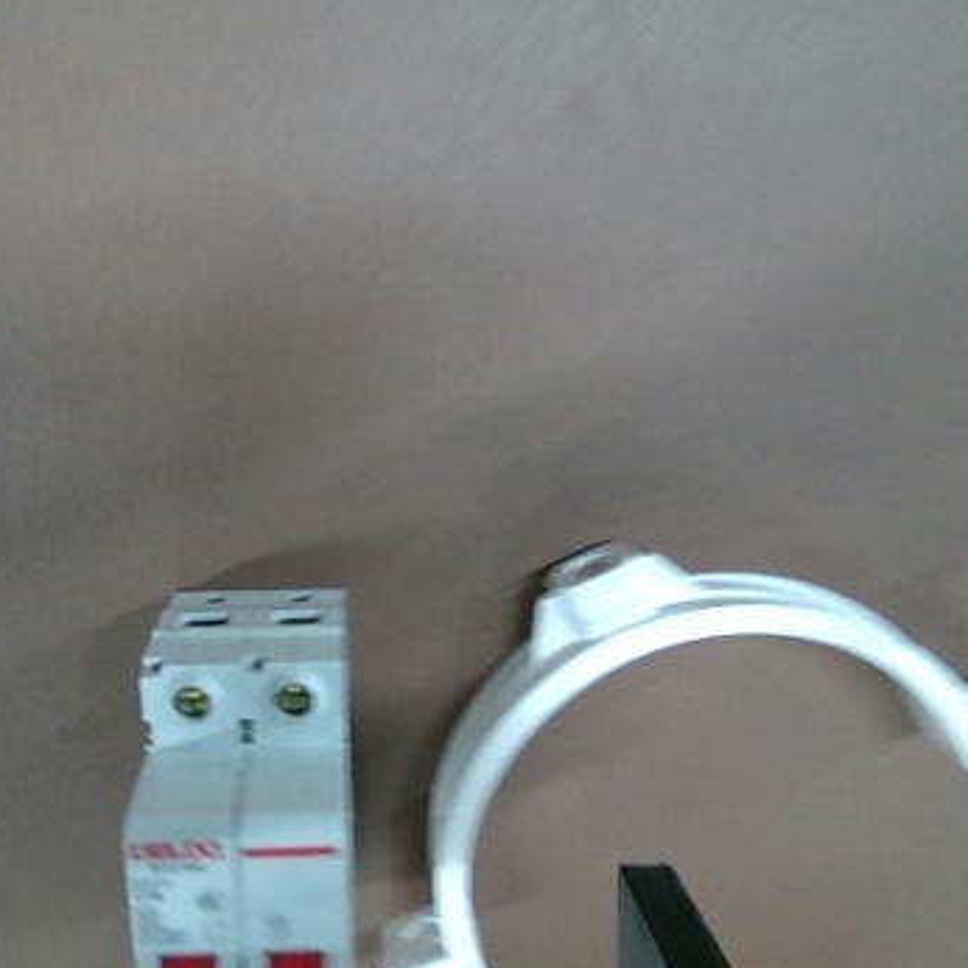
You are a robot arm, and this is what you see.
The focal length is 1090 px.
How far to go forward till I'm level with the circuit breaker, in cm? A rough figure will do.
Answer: ~1 cm
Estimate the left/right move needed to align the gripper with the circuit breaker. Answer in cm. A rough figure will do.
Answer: 1 cm left
